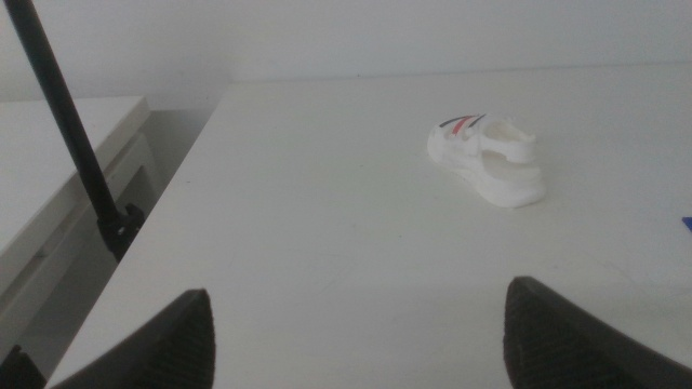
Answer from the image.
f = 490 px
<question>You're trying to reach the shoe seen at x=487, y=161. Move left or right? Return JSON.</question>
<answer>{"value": "right"}</answer>
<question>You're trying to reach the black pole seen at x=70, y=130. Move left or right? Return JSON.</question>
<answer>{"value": "left"}</answer>
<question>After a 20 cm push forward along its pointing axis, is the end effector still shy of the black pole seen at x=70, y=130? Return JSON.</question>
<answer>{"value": true}</answer>
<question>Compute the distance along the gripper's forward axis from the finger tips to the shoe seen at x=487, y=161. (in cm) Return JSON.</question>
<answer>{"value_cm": 29.3}</answer>
